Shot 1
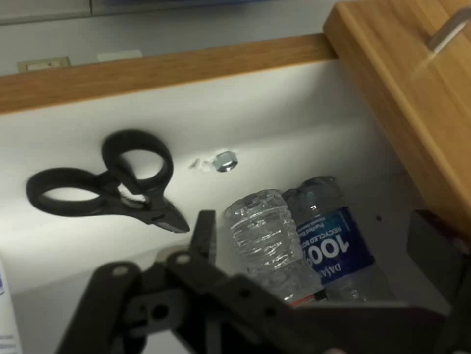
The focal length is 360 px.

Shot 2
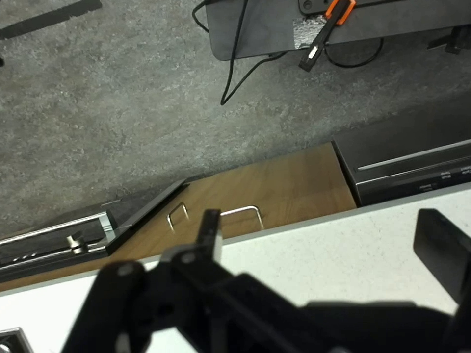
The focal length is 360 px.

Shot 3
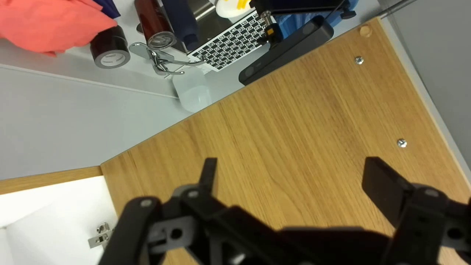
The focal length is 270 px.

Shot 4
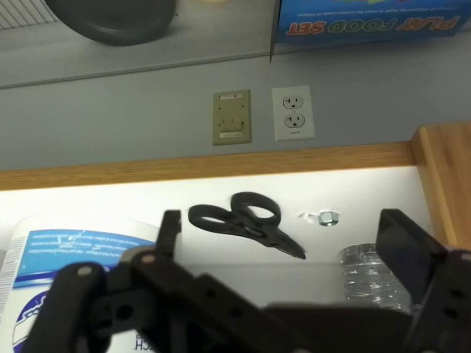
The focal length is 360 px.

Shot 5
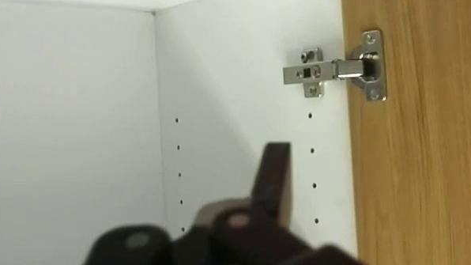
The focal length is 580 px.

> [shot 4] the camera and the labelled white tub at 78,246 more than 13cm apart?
yes
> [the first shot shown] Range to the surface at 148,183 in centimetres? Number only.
22.0
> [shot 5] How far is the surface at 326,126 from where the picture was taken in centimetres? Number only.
48.8
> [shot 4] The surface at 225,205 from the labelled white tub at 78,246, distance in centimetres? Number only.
12.7
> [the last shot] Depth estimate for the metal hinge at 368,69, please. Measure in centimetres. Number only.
44.4
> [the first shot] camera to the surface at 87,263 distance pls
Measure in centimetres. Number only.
35.7
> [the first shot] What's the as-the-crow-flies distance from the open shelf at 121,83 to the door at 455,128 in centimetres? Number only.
14.2
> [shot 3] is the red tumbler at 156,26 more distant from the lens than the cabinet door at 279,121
yes
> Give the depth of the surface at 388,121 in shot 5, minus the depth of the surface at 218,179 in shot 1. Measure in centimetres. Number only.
15.7
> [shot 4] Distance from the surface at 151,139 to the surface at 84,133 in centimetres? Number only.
15.0
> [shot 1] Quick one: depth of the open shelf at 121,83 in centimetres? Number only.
14.8
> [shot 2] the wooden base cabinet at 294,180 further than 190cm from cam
no
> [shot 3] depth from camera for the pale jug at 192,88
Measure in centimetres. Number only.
139.1
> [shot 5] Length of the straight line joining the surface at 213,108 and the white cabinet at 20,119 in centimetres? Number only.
19.5
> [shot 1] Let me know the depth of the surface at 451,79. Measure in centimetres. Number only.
16.5
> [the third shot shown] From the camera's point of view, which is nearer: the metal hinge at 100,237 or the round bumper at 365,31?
round bumper
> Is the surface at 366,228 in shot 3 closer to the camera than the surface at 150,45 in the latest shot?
yes
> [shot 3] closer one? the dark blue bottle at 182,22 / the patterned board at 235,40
dark blue bottle
